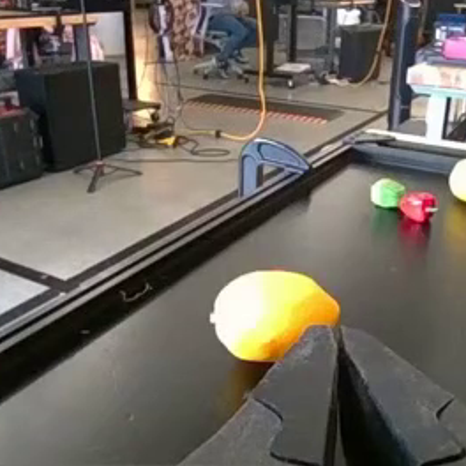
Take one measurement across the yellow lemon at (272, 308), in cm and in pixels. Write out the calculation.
Real size ≈ 7.0 cm
Endpoints: (221, 339), (317, 282)
Apparent size = √((317 − 221)² + (339 − 282)²) = 112 px
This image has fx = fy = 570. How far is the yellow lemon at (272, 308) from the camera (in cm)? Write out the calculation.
Distance = focal length × real size ÷ apparent size = 570 × 7.0 ÷ 112 = 35.6 cm
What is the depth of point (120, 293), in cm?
42.9
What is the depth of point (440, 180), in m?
0.71
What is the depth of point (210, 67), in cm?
522.8
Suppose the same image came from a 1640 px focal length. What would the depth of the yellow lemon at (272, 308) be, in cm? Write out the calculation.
Distance = focal length × real size ÷ apparent size = 1640 × 7.0 ÷ 112 = 102.5 cm
